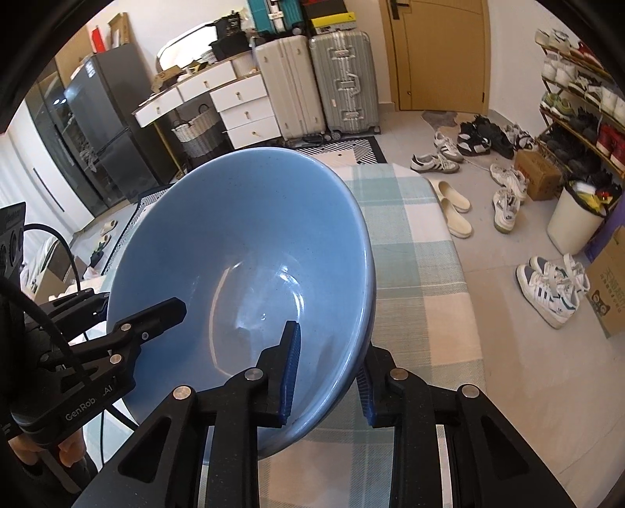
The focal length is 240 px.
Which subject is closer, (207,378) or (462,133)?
(207,378)

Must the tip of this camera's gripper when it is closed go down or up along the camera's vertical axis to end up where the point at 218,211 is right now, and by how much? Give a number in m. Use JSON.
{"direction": "up", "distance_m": 0.083}

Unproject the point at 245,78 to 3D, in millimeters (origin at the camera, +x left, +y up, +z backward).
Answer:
(502, 1227, -1101)

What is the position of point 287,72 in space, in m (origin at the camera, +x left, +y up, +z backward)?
(0.225, 1.221, -1.086)

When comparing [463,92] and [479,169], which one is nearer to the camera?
[479,169]

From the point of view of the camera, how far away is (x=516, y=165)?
3.147 feet

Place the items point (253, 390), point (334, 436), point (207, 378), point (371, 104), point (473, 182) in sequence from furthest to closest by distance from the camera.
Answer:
point (371, 104) → point (473, 182) → point (334, 436) → point (207, 378) → point (253, 390)

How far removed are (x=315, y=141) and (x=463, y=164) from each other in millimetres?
985

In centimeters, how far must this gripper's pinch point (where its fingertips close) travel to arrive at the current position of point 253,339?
6.8

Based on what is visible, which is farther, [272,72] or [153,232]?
[272,72]

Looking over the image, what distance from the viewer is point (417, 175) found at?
0.387m

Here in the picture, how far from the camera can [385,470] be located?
0.166 metres

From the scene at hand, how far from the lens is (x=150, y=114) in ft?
3.699

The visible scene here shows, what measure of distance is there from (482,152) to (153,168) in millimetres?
2456

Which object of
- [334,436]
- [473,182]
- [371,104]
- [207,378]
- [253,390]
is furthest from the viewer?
[371,104]

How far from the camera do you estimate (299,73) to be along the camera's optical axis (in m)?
1.102

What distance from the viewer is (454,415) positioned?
2.37 inches

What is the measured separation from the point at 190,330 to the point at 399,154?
1.469 m

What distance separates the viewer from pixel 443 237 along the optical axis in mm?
304

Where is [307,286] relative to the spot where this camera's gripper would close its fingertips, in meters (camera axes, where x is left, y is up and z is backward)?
(0.013, 0.026, -0.032)

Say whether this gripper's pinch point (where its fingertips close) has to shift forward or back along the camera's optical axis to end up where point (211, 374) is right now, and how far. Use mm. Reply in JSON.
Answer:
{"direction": "forward", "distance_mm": 26}

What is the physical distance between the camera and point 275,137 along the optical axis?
4.961 ft

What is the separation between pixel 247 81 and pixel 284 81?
24.6 centimetres

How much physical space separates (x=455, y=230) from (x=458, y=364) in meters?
0.816

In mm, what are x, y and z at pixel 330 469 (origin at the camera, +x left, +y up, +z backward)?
(-6, -195, -177)

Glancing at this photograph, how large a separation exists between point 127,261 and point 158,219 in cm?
4.2

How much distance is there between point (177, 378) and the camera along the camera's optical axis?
0.458 ft
